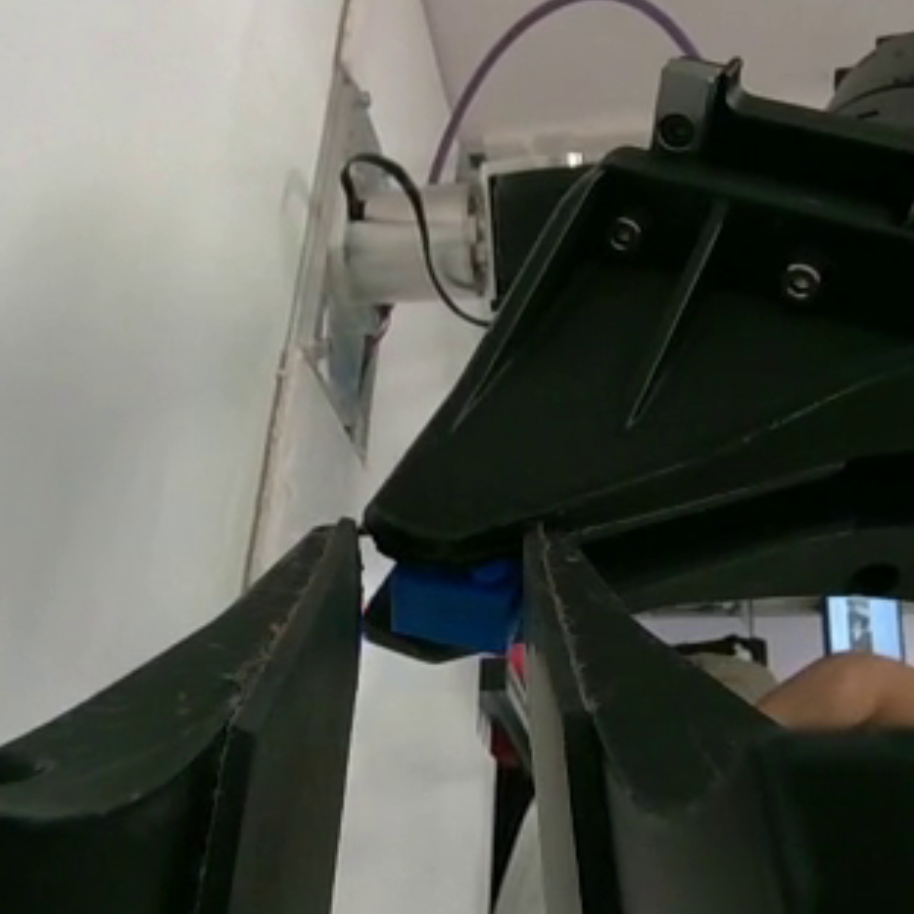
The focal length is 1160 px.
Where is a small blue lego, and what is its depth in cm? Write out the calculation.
Pixel: (454, 603)
Opposite edges: (454, 571), (454, 648)
Apparent size = 648 - 571 = 77 px
Physical size ≈ 1.0 cm
Distance from the camera = focal length * physical size / apparent size = 1160 * 1.0 / 77 = 15.1 cm
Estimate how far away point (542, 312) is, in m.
0.177
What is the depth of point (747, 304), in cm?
18.3
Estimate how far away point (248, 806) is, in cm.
8.2
